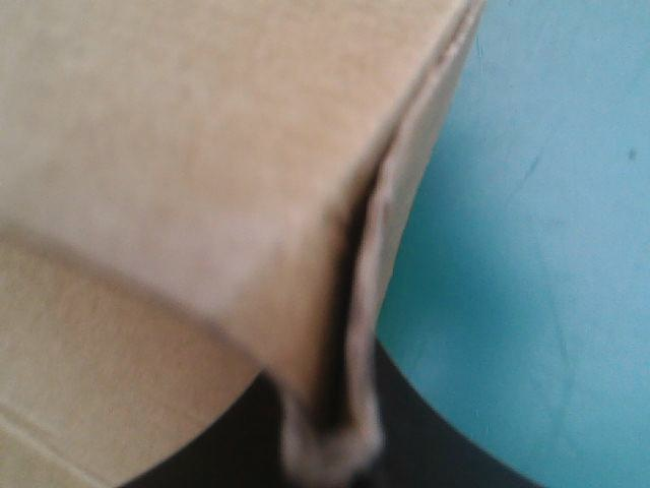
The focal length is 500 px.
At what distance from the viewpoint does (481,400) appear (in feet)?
0.734

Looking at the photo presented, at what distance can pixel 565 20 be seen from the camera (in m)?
0.214

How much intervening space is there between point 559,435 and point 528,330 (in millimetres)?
45

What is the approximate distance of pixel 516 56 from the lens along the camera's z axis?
220 millimetres

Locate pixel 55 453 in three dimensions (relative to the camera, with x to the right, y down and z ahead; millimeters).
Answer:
(-104, 90, 196)

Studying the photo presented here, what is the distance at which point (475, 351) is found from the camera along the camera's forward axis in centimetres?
22.5

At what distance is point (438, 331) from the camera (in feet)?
0.752

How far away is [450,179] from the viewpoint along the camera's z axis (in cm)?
22.8

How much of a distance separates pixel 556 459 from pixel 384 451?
0.610 feet

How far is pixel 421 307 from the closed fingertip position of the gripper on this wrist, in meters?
0.118

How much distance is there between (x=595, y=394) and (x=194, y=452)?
199 mm

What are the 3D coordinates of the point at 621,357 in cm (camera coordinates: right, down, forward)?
(12.2, 5.6, 20.9)

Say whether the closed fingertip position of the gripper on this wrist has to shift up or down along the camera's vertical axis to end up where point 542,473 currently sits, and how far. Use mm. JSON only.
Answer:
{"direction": "down", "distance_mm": 75}

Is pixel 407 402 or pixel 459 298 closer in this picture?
pixel 407 402

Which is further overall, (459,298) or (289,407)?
(459,298)

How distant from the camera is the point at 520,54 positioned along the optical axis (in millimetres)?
219

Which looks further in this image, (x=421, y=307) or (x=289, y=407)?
(x=421, y=307)

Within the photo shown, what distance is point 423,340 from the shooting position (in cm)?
23.1

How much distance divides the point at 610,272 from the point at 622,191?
0.111 feet

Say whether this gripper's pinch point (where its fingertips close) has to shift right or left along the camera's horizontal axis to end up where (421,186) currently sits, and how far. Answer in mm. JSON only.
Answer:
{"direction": "right", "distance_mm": 44}

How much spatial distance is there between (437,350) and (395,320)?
2.2cm

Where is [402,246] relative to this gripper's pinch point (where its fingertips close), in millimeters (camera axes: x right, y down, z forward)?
(35, -20, 111)

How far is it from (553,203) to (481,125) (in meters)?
0.045

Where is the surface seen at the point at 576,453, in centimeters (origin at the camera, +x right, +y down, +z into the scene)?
(10.6, 9.8, 21.2)

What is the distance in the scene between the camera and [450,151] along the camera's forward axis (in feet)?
0.747
